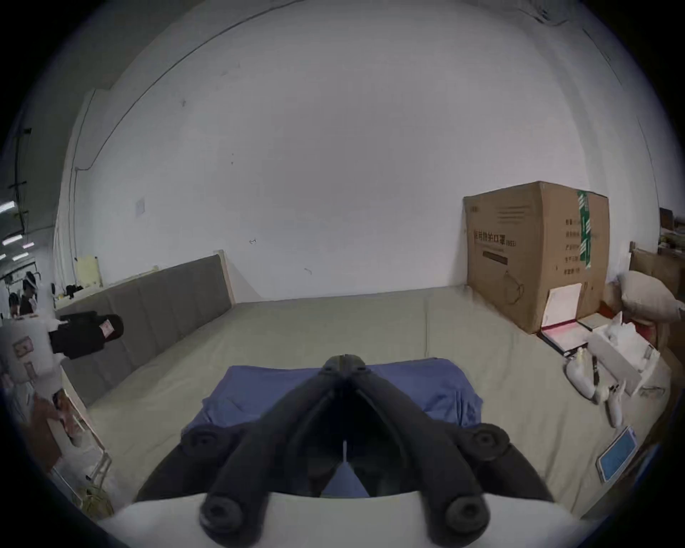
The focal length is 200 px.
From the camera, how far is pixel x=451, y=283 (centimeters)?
107.7 centimeters

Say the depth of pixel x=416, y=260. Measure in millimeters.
1076 millimeters

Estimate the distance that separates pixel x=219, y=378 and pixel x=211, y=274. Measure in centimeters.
79.4 centimeters

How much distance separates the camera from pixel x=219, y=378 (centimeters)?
50.0 centimeters

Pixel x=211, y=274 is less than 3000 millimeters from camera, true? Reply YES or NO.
YES

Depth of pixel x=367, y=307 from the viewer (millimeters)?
952 millimeters

